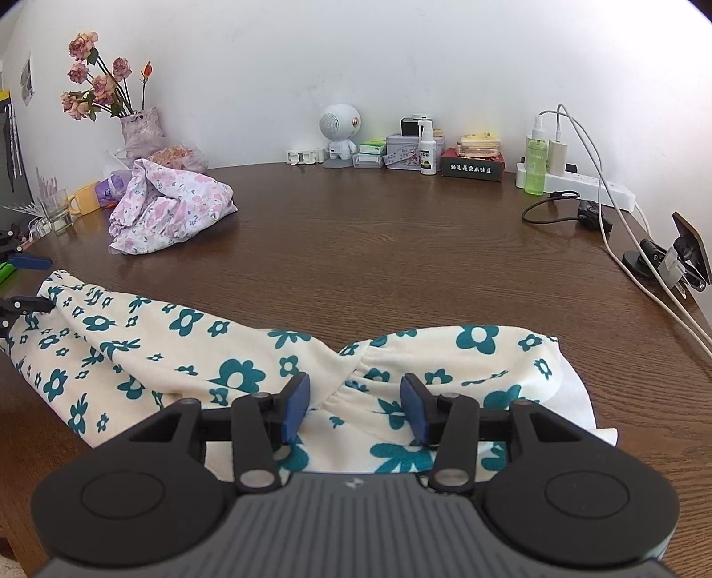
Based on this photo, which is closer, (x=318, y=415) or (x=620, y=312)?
(x=318, y=415)

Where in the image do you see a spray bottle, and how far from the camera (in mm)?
(427, 151), 523 mm

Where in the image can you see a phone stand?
(685, 254)

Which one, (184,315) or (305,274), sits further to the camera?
(305,274)

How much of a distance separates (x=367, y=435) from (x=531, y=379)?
0.079 m

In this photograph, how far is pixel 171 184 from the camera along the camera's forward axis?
39.3cm

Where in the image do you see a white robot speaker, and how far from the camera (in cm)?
(341, 131), 59.3 cm

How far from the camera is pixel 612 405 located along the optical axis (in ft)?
0.495

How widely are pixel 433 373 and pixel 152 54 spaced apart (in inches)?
46.36

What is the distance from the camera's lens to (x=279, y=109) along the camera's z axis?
67.5 cm

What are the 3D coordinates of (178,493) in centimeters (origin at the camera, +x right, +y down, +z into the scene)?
(-3.3, 3.5, 4.7)

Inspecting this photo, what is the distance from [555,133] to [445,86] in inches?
8.92

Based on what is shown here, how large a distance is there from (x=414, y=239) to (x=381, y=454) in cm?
25.4

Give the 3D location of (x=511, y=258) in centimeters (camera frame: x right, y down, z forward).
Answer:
(15.0, -4.2, 29.5)

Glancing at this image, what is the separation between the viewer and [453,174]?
0.523 meters

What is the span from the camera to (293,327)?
238 mm

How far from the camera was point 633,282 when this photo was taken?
247mm

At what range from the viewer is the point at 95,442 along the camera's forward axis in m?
0.141

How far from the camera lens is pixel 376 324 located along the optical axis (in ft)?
0.768

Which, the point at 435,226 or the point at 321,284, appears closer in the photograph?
the point at 321,284
